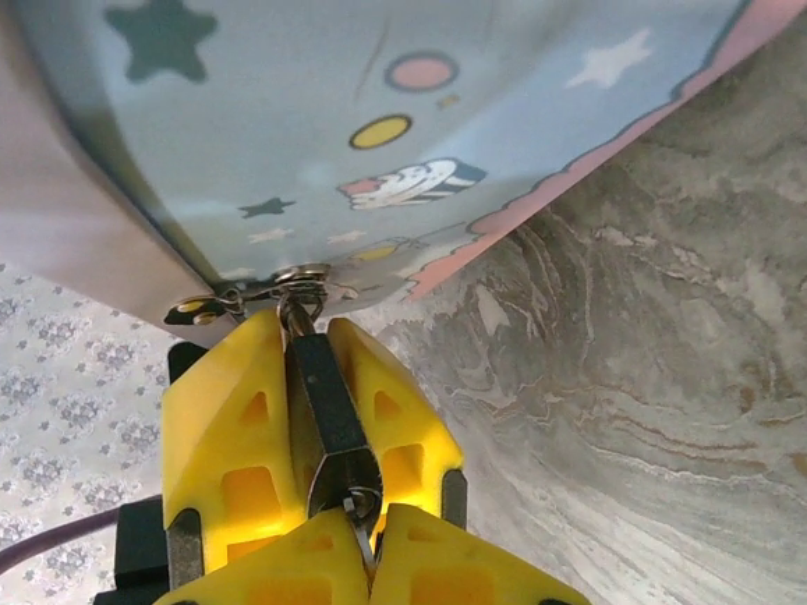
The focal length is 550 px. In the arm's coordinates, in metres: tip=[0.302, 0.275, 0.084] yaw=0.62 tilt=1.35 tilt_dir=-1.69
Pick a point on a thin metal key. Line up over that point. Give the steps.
Thin metal key: pixel (364, 516)
Going straight down, the gripper lands at: (707, 413)
Error right in the picture ≈ -0.004 m
Error up in the picture ≈ 0.008 m, after correcting for the viewing angle (in raw pixels, the point is below the landing spot)
Picture right, in the arm's axes = (cos(yaw), sin(yaw)) = (cos(0.62), sin(0.62)) = (0.814, 0.581)
Picture up, in the arm's axes = (-sin(yaw), cos(yaw)) = (-0.581, 0.814)
Move = error right × picture right + error up × picture up = -0.004 × (0.814, 0.581) + 0.008 × (-0.581, 0.814) = (-0.008, 0.004) m
Target = tip + move = (0.302, 0.275) + (-0.008, 0.004) = (0.294, 0.279) m
Length of the move = √((-0.008)² + 0.004²) = 0.009 m
Already lined up (within 0.02 m)? 0.009 < 0.02, so yes
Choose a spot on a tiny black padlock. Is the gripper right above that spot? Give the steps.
Tiny black padlock: pixel (322, 397)
Going straight down, the gripper lands at: (707, 413)
Error right in the picture ≈ -0.025 m
Error up in the picture ≈ 0.010 m
Picture right, in the arm's axes = (cos(yaw), sin(yaw)) = (cos(0.62), sin(0.62)) = (0.814, 0.581)
Picture up, in the arm's axes = (-sin(yaw), cos(yaw)) = (-0.581, 0.814)
Move = error right × picture right + error up × picture up = -0.025 × (0.814, 0.581) + 0.010 × (-0.581, 0.814) = (-0.026, -0.006) m
Target = tip + move = (0.302, 0.275) + (-0.026, -0.006) = (0.276, 0.269) m
Length of the move = √((-0.026)² + (-0.006)²) = 0.027 m
Lined up (within 0.02 m)? 0.027 ≥ 0.02, so no
